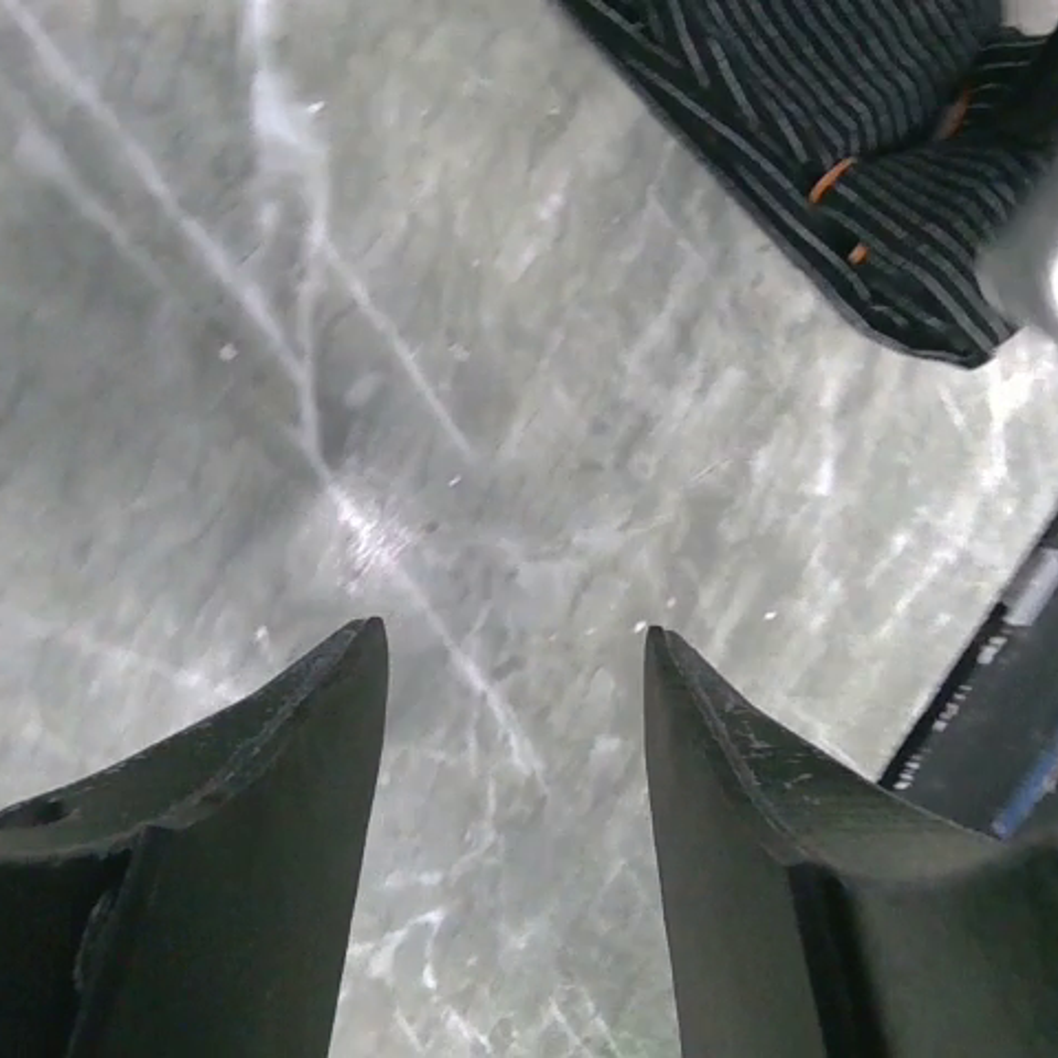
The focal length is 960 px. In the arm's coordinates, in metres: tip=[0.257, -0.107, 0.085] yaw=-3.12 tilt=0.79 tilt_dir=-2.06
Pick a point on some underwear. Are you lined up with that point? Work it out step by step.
Underwear: at (858, 133)
Where the gripper would land, going straight down: (377, 541)
Error right in the image ≈ 0.113 m
Error up in the image ≈ 0.095 m
Image right, in the arm's axes = (cos(yaw), sin(yaw)) = (cos(-3.12), sin(-3.12)) = (-1.000, -0.022)
Image up, in the arm's axes = (-sin(yaw), cos(yaw)) = (0.022, -1.000)
Move = error right × image right + error up × image up = 0.113 × (-1.000, -0.022) + 0.095 × (0.022, -1.000) = (-0.111, -0.097) m
Goal = tip + move = (0.257, -0.107) + (-0.111, -0.097) = (0.146, -0.204) m
Length of the move = √((-0.111)² + (-0.097)²) = 0.147 m
Lined up (within 0.02 m)? 0.147 ≥ 0.02, so no
